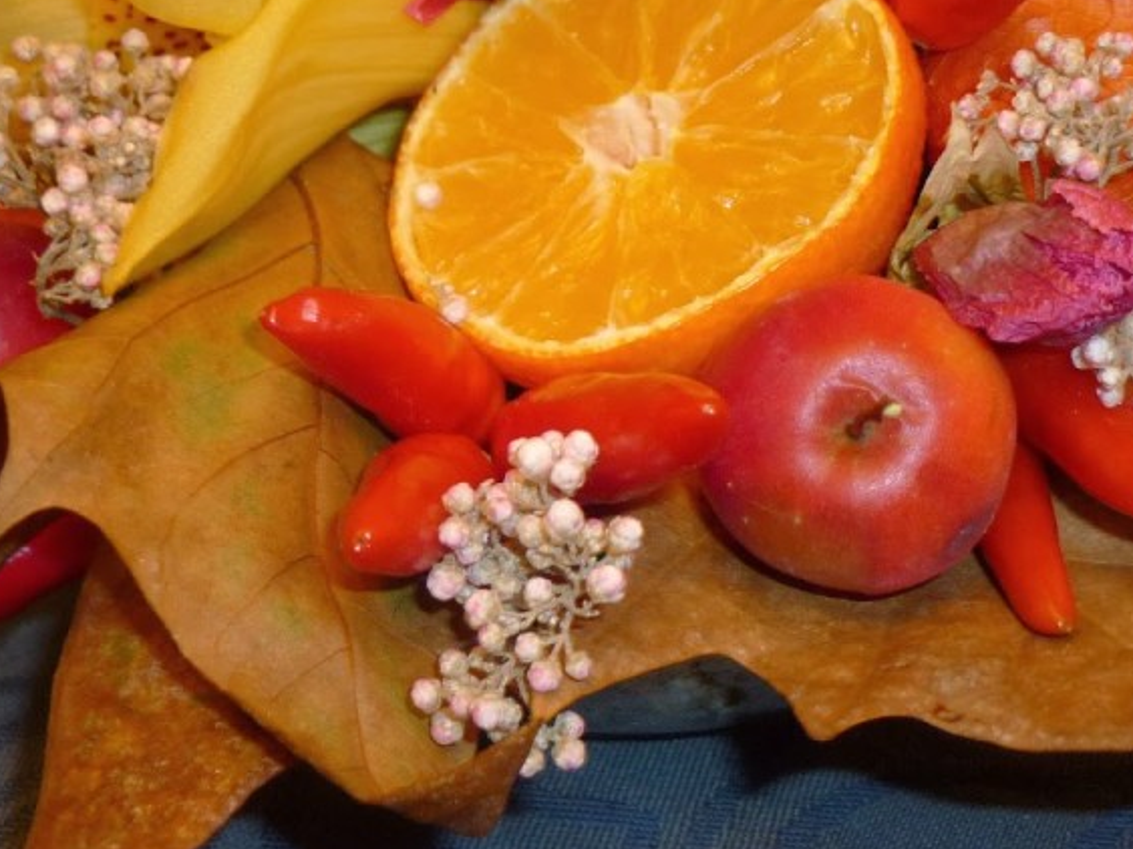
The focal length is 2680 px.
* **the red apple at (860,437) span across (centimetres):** 3.6
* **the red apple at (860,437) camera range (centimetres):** 30.7
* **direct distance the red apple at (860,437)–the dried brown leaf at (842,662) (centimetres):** 2.6
